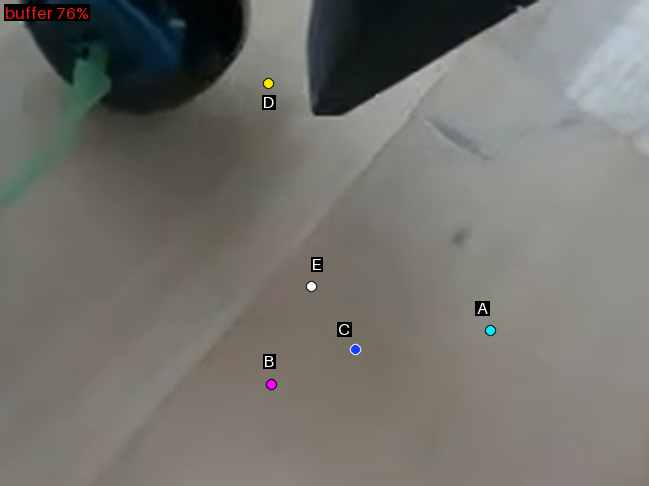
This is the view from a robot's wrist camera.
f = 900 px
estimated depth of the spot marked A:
4.4 inches
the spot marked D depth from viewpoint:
4.6 inches
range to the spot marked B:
4.0 inches
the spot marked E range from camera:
4.2 inches
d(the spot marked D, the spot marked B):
1.6 inches
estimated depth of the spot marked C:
4.2 inches
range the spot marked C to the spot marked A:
0.7 inches
